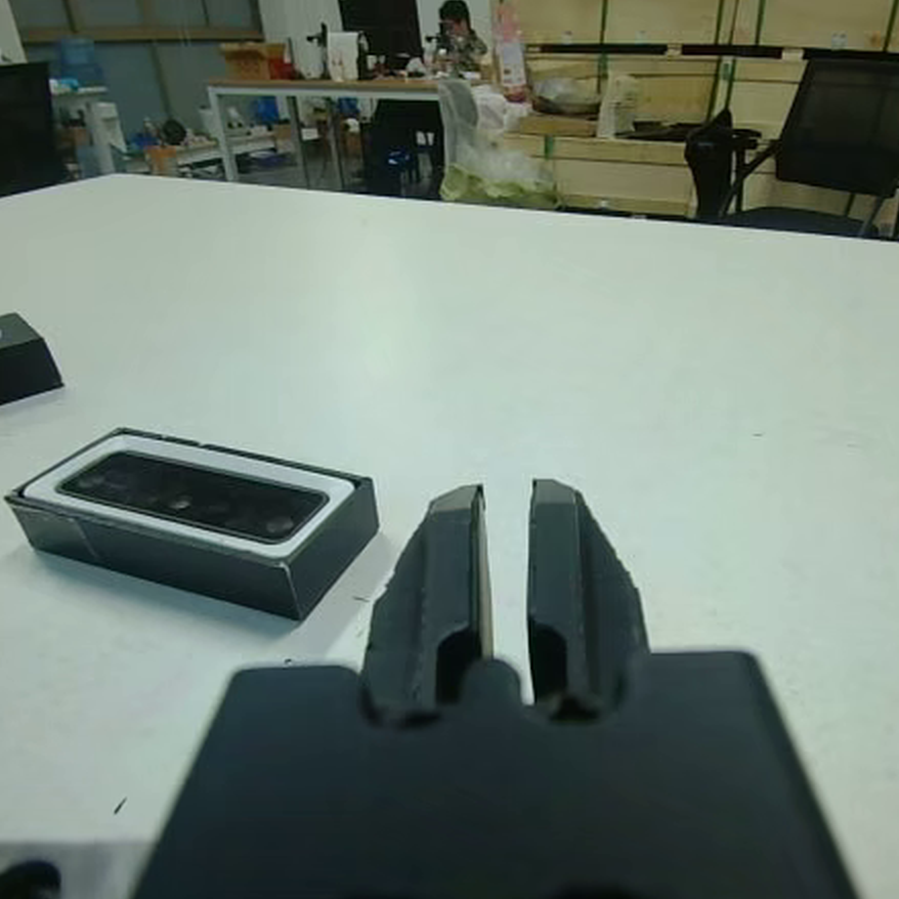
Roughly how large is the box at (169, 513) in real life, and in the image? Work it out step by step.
True size: about 11.0 cm
Edges: (24, 483), (357, 553)
Apparent size = sqrt((357 - 24)^2 + (553 - 483)^2) = 340 px
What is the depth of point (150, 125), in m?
3.88
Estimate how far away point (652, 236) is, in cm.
55.0
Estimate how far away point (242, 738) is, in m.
0.06
